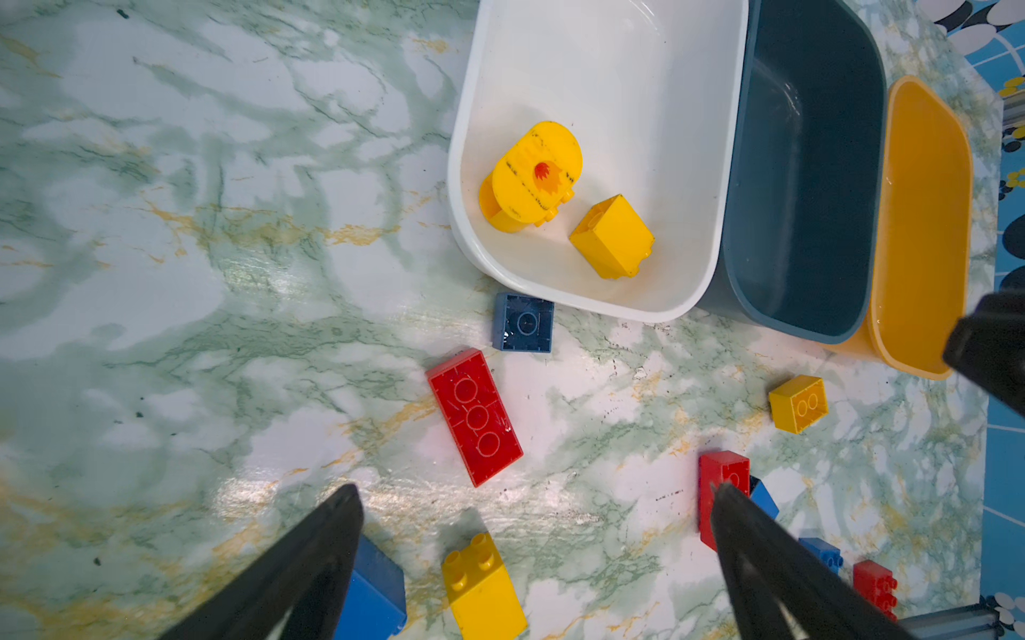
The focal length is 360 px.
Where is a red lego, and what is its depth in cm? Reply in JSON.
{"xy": [460, 381], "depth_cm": 19.9}
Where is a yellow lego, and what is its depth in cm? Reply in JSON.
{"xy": [478, 583], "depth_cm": 18.9}
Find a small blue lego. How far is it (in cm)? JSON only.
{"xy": [525, 316], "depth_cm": 22.2}
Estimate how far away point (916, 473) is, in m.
0.432
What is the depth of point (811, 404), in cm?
32.0
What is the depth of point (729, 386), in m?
0.311
